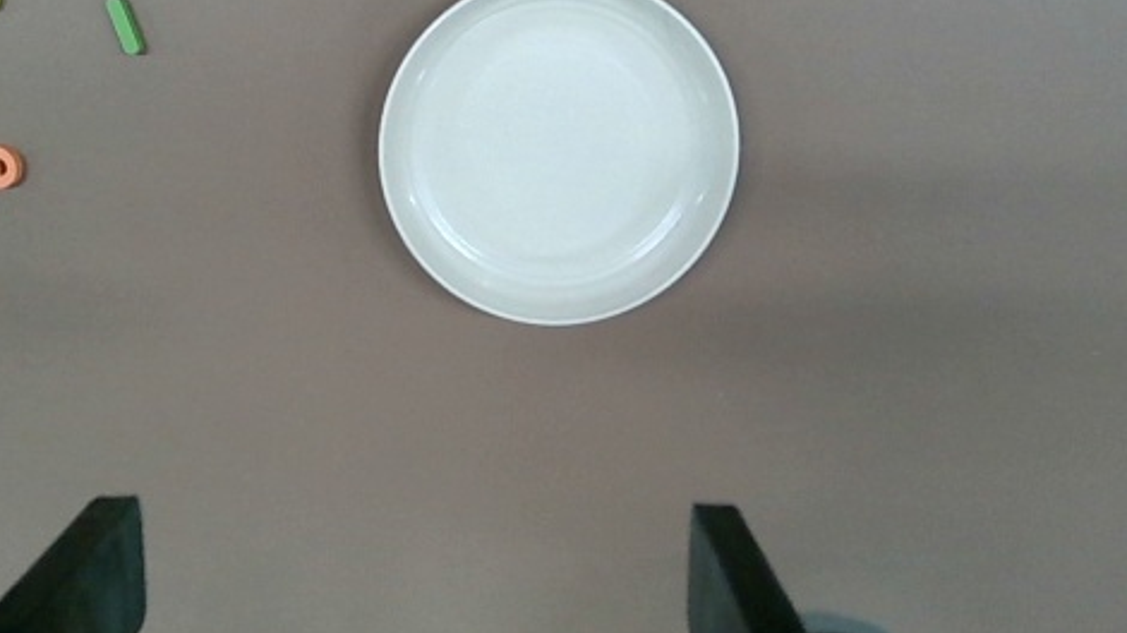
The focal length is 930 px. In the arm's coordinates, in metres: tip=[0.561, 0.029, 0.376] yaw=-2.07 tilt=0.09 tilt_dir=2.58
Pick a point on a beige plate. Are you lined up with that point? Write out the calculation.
Beige plate: pixel (557, 147)
Spot straight below the gripper: (463, 159)
Gap right in the picture ≈ 0.053 m
Gap up in the picture ≈ 0.006 m
Picture right, in the arm's axes = (cos(yaw), sin(yaw)) = (cos(-2.07), sin(-2.07)) = (-0.479, -0.878)
Picture up, in the arm's axes = (-sin(yaw), cos(yaw)) = (0.878, -0.479)
Move = gap right × picture right + gap up × picture up = 0.053 × (-0.479, -0.878) + 0.006 × (0.878, -0.479) = (-0.020, -0.049) m
New position = tip + move = (0.561, 0.029) + (-0.020, -0.049) = (0.541, -0.020) m
Length of the move = √((-0.020)² + (-0.049)²) = 0.053 m
Lined up (within 0.02 m)? 0.053 ≥ 0.02, so no
